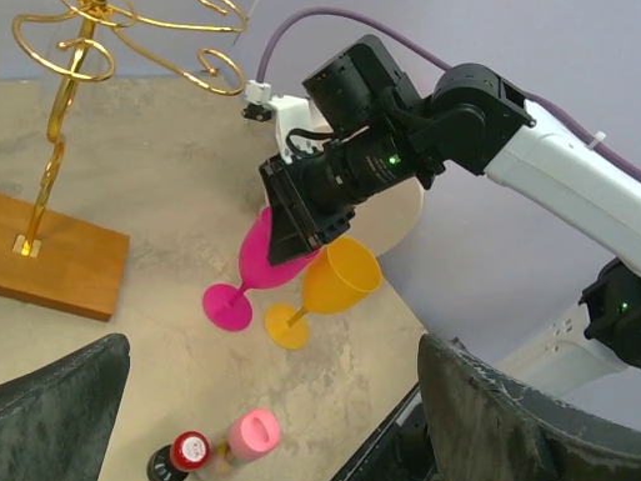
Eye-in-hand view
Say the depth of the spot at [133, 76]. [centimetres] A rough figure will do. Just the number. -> 85
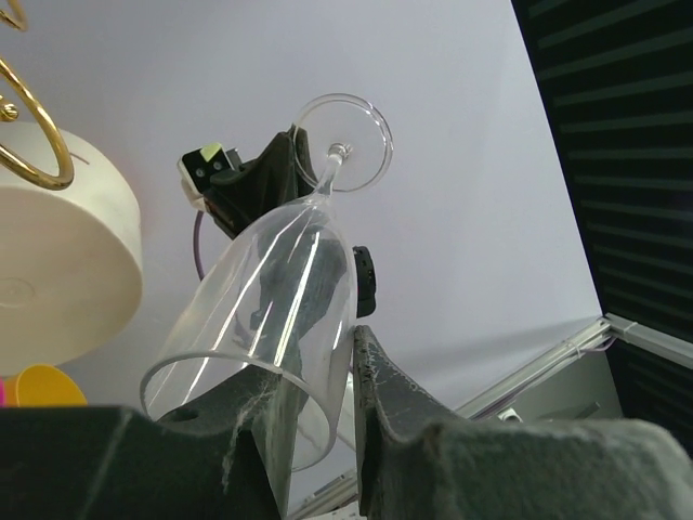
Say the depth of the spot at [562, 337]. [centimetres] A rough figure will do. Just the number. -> 87
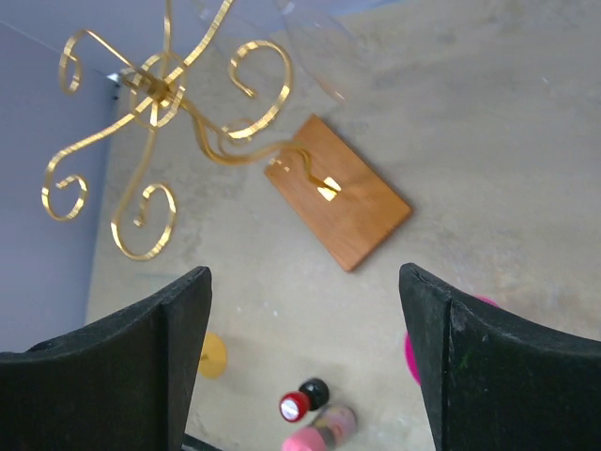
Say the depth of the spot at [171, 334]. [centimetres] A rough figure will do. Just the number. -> 11
